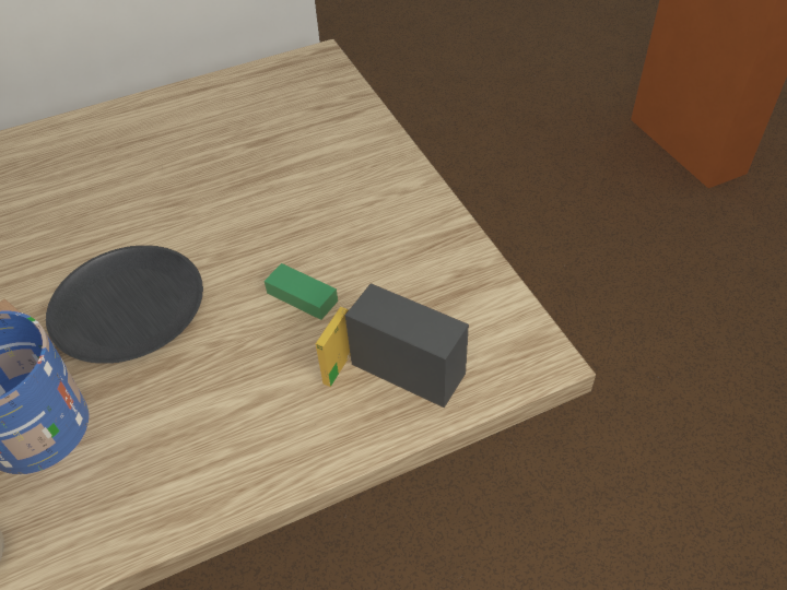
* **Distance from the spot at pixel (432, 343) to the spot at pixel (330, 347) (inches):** 3.5
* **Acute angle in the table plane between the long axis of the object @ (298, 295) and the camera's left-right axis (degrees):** 32
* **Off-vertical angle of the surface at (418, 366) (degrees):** 0
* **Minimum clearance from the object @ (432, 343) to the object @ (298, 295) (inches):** 2.0
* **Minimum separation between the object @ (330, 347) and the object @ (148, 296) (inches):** 5.5
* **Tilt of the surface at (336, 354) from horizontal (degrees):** 90
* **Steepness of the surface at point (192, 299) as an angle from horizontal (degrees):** 23
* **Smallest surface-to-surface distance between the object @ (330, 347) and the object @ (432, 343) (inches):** 0.2
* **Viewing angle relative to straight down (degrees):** 41
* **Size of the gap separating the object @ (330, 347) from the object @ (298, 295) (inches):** 1.6
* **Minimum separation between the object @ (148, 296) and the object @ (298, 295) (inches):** 2.3
